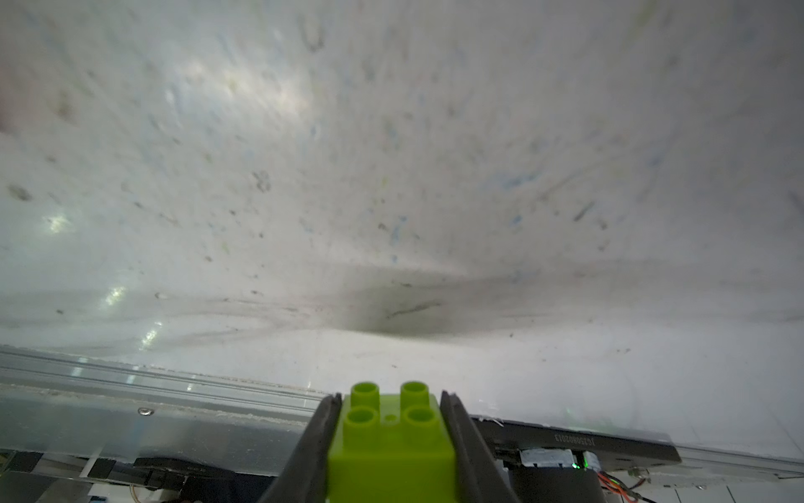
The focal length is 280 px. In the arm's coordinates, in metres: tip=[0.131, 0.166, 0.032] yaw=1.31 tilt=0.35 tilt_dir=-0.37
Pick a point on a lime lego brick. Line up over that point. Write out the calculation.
Lime lego brick: pixel (392, 448)
Where the gripper would land: (395, 343)
Error right in the picture: about 0.001 m
Error up in the picture: about 0.024 m (as if seen from straight overhead; perspective puts the point's pixel below the landing spot)
Picture right, in the arm's axes = (cos(yaw), sin(yaw)) = (cos(1.31), sin(1.31)) = (0.258, 0.966)
Picture up, in the arm's axes = (-sin(yaw), cos(yaw)) = (-0.966, 0.258)
Move = error right * picture right + error up * picture up = 0.001 * (0.258, 0.966) + 0.024 * (-0.966, 0.258) = (-0.023, 0.007) m
Goal = tip + move = (0.131, 0.166) + (-0.023, 0.007) = (0.108, 0.173) m
Length of the move = sqrt((-0.023)^2 + 0.007^2) = 0.024 m
Lined up to begin with (within 0.02 m)? 0.024 >= 0.02, so no
